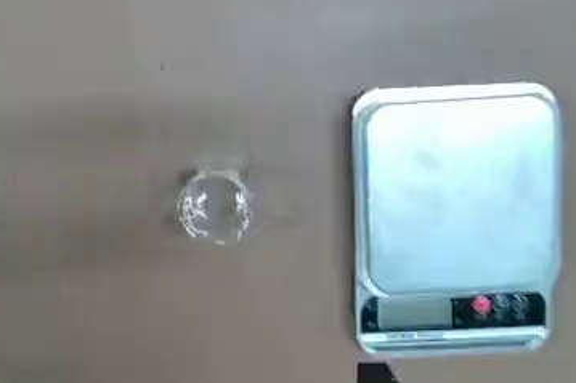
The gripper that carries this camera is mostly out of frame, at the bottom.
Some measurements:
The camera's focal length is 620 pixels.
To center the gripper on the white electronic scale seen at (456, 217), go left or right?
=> right
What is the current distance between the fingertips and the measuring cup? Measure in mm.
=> 324 mm
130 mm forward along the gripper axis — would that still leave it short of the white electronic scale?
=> yes
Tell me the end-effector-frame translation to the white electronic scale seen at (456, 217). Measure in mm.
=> right: 181 mm / down: 26 mm / forward: 286 mm
